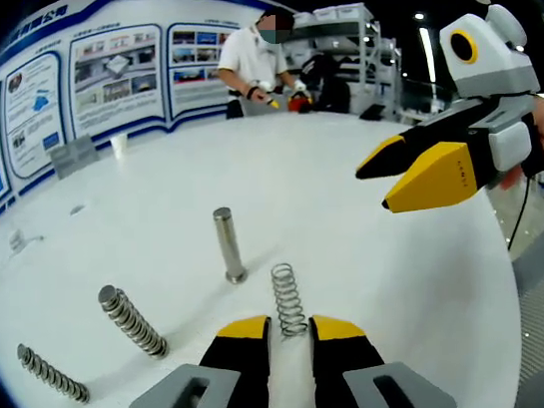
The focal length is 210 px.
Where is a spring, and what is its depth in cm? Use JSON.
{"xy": [287, 295], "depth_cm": 13.8}
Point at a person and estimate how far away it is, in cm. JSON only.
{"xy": [252, 67], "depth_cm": 110.8}
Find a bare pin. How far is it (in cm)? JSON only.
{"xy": [228, 244], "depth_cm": 13.2}
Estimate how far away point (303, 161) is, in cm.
38.9
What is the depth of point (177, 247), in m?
0.182
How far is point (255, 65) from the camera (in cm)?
110.9
